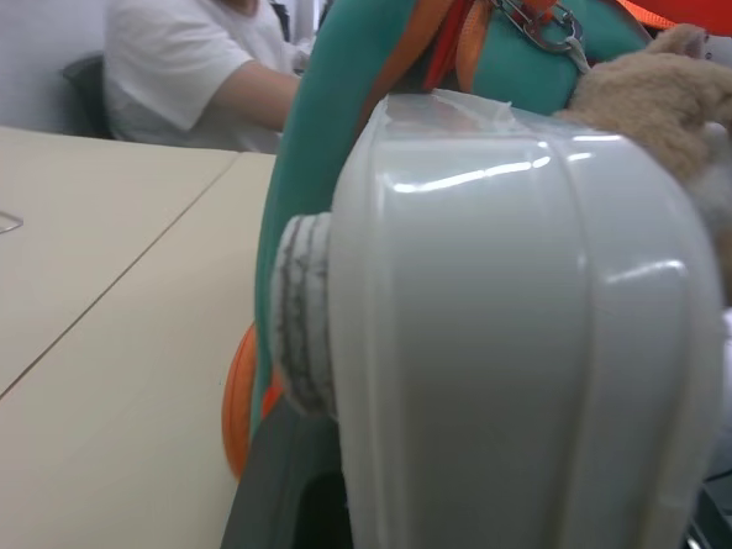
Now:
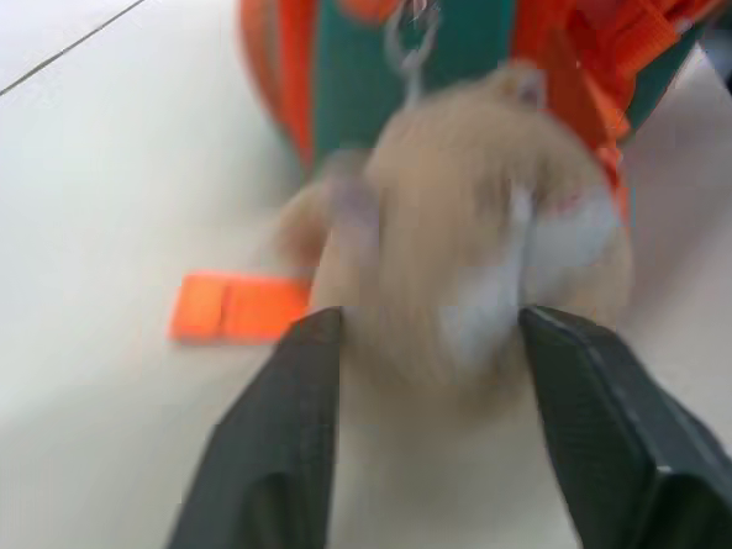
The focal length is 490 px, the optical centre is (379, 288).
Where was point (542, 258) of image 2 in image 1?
out of view
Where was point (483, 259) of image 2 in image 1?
out of view
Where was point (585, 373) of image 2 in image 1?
on the gripper
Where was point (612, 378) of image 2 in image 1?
on the gripper
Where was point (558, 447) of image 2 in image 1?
on the gripper
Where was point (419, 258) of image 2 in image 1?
out of view
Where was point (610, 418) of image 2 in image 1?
on the gripper
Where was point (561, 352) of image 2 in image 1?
on the gripper
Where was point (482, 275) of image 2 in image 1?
out of view
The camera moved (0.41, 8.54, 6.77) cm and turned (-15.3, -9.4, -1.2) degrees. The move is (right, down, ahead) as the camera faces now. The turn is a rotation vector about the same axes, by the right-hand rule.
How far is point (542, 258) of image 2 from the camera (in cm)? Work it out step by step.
In image 1: out of view, so can't triangulate
Depth by eye ~ 9.8 cm
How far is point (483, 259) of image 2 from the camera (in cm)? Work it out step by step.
In image 1: out of view, so can't triangulate
Depth by eye ~ 9.0 cm
